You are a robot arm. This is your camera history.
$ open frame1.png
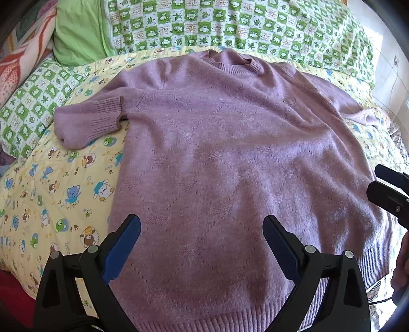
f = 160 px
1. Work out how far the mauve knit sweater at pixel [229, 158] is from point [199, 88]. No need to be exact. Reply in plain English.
Roughly 7 inches in a straight line.
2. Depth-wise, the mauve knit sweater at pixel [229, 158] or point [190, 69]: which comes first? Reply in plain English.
I'd say the mauve knit sweater at pixel [229, 158].
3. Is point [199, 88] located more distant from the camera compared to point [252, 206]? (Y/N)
Y.
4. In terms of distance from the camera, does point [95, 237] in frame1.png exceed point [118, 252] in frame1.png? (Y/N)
Y.
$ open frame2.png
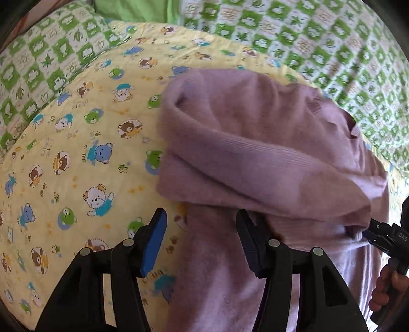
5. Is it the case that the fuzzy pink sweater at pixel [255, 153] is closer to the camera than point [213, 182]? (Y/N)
Y.
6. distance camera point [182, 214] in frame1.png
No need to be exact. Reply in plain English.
Approximately 7 inches.
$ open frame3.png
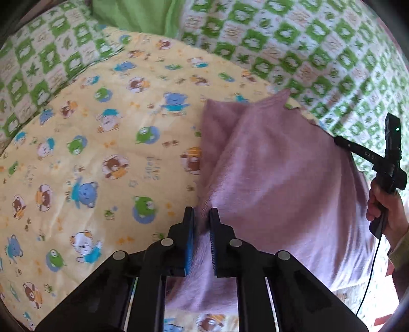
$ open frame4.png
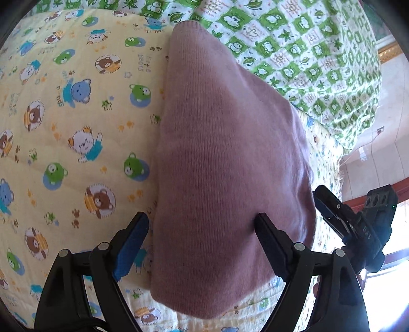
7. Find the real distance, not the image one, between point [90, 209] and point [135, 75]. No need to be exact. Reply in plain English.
Roughly 6 inches.
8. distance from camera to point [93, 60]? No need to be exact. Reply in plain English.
Its depth is about 5 inches.
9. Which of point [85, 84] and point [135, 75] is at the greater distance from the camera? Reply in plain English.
Point [135, 75] lies farther out.
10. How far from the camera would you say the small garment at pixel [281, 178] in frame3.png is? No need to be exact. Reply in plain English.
About 7 inches.
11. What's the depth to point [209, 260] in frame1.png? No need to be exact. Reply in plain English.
About 6 inches from the camera.
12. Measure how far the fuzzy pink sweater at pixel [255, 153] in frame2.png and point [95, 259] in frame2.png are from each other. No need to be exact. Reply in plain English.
Around 5 inches.
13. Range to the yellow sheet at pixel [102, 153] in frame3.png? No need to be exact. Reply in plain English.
About 6 inches from the camera.
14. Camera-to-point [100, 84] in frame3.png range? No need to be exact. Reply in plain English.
Maybe 7 inches.
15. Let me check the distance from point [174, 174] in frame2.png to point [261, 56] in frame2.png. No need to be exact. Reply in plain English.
About 12 inches apart.
